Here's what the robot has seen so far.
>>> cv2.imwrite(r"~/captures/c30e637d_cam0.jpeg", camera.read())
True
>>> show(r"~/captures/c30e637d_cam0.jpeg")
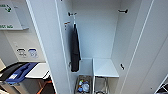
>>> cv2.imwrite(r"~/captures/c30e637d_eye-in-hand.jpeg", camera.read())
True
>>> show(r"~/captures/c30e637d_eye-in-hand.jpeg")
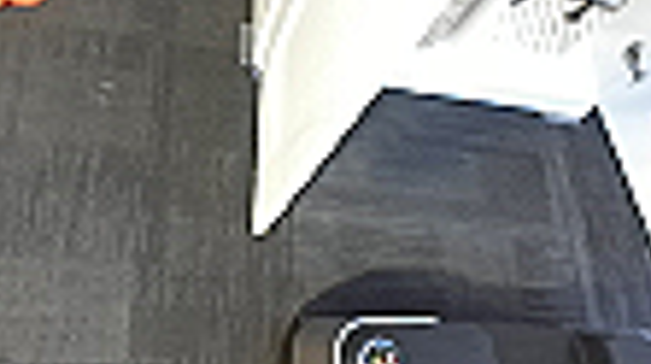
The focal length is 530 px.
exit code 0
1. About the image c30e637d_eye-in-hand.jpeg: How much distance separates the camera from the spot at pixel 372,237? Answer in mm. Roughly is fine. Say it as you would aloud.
one thousand forty millimetres
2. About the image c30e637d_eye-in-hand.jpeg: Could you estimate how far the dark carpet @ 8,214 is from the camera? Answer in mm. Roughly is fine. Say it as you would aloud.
eight hundred twenty-two millimetres
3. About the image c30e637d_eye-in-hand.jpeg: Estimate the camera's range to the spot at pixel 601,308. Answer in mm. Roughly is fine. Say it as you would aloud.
one thousand one hundred sixty-three millimetres
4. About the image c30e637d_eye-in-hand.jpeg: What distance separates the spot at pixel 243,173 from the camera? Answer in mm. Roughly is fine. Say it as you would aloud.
nine hundred ninety-six millimetres
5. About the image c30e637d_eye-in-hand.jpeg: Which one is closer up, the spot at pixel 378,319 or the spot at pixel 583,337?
the spot at pixel 378,319
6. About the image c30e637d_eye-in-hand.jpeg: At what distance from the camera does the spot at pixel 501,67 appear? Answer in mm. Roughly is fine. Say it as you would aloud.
one thousand two hundred thirteen millimetres
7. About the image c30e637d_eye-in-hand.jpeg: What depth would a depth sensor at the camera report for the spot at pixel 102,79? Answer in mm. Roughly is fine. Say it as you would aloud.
nine hundred sixty-eight millimetres
